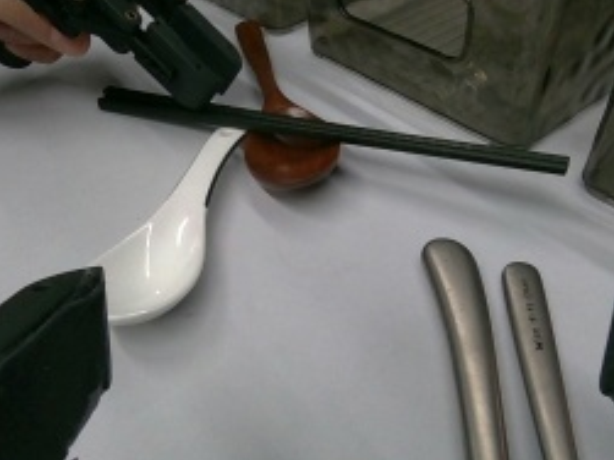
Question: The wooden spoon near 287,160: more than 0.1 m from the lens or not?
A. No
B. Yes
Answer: B.

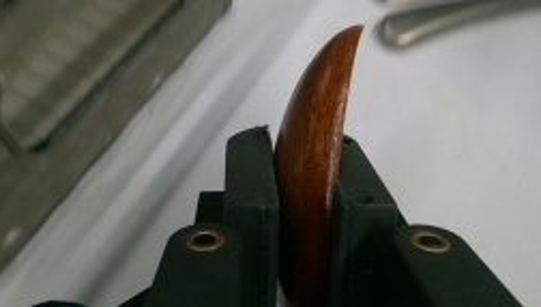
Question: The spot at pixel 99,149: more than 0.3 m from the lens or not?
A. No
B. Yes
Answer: A.

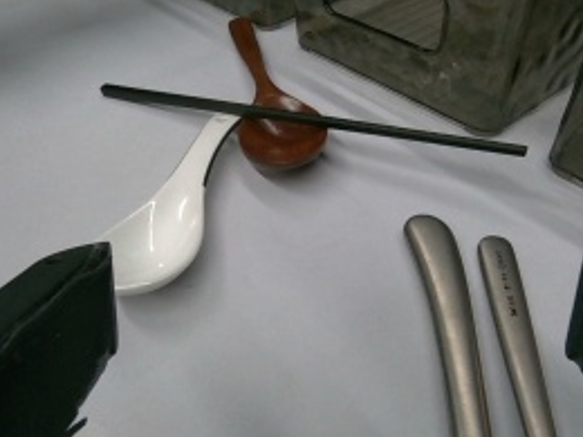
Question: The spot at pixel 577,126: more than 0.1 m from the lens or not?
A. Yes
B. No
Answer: A.

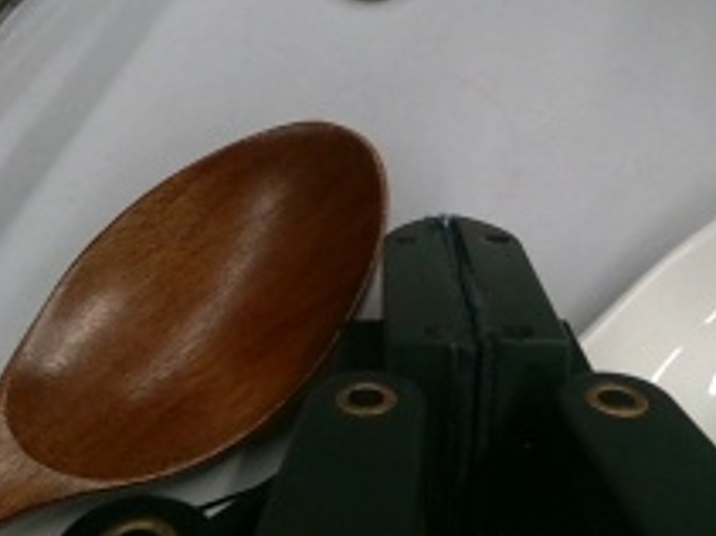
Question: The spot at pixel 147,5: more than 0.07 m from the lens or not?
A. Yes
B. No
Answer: A.

